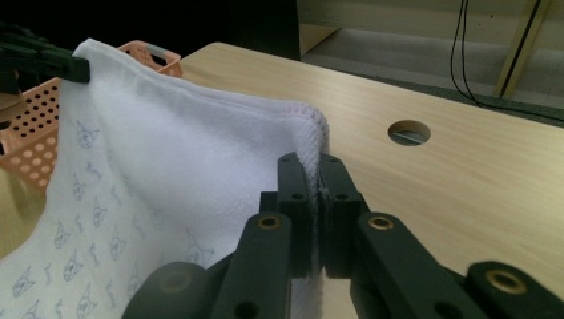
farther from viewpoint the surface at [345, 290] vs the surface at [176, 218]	surface at [345, 290]
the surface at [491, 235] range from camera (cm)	25.1
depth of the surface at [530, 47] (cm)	111.2
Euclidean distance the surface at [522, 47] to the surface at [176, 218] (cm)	146.6
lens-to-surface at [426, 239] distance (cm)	26.0
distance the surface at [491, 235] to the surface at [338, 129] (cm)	20.7
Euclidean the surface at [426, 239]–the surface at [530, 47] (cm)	129.3
